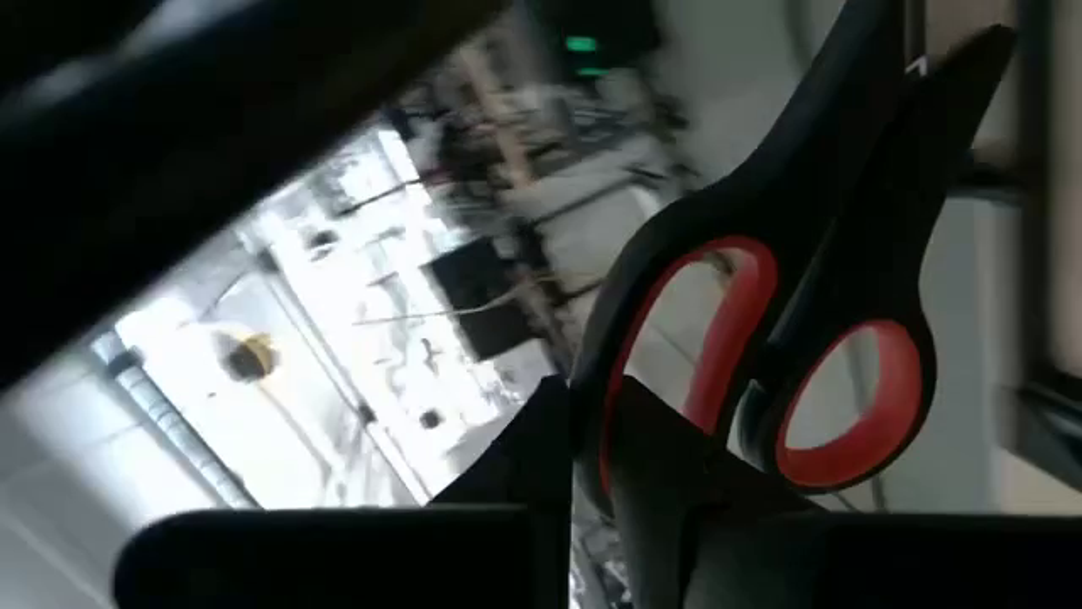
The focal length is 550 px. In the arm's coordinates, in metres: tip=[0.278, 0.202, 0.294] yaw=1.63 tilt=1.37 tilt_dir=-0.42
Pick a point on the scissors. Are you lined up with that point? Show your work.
Scissors: at (763, 339)
Where the gripper would land if it went straight down: (755, 332)
Gap right in the image ≈ 0.002 m
Gap up in the image ≈ -0.002 m
Image right, in the arm's axes = (cos(yaw), sin(yaw)) = (cos(1.63), sin(1.63)) = (-0.059, 0.998)
Image up, in the arm's axes = (-sin(yaw), cos(yaw)) = (-0.998, -0.059)
Move = gap right * image right + gap up * image up = 0.002 * (-0.059, 0.998) + (-0.002) * (-0.998, -0.059) = (0.002, 0.002) m
New position = tip + move = (0.278, 0.202) + (0.002, 0.002) = (0.280, 0.204) m
Length of the move = sqrt(0.002^2 + 0.002^2) = 0.003 m
Lined up (within 0.02 m)? 0.003 < 0.02, so yes
